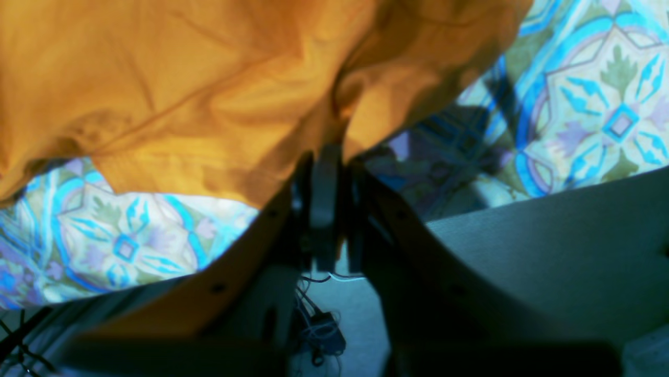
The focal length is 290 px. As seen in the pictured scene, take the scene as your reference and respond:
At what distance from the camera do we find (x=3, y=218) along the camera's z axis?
15.5cm

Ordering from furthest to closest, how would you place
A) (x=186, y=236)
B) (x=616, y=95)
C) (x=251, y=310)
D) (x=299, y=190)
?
(x=186, y=236) > (x=616, y=95) > (x=299, y=190) > (x=251, y=310)

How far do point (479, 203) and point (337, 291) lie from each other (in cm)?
93.6

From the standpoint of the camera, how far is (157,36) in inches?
4.20

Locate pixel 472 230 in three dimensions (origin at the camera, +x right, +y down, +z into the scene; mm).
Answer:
(426, 126, 880)

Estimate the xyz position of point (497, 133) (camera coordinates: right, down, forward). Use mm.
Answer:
(72, -25, 126)

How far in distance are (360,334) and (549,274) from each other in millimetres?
672

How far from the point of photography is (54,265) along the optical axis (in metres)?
0.165

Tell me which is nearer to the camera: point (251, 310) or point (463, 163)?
point (251, 310)

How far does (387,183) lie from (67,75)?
14.1 cm

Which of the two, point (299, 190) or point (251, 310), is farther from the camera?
point (299, 190)

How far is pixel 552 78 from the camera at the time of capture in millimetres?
117

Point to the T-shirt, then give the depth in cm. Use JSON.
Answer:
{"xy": [182, 95], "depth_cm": 11.4}

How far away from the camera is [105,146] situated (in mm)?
126

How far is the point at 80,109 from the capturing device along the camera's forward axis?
118mm

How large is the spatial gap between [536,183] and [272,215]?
0.123 meters

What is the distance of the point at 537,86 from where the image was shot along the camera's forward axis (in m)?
0.118

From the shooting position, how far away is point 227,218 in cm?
14.9
